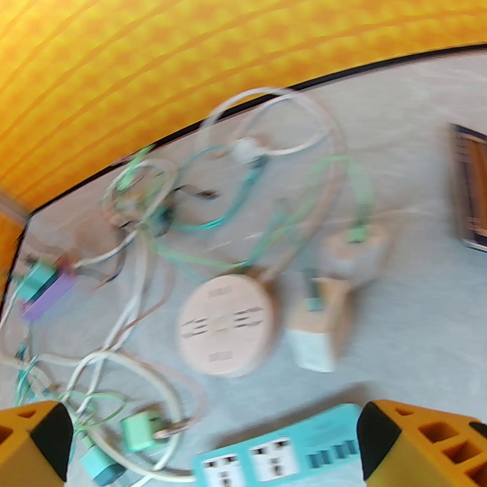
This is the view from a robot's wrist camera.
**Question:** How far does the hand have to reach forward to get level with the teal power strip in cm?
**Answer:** 7.0 cm

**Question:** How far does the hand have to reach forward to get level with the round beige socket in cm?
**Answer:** 18.6 cm

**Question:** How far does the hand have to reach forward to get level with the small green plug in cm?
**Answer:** 13.9 cm

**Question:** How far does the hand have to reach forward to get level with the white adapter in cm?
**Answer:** 11.7 cm

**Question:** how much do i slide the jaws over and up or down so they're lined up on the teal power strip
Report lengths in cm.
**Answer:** right: 5.1 cm; down: 16.7 cm

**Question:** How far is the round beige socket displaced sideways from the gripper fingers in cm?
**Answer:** right: 1.8 cm

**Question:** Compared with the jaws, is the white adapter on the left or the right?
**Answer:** right

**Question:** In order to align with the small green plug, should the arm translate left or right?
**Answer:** right

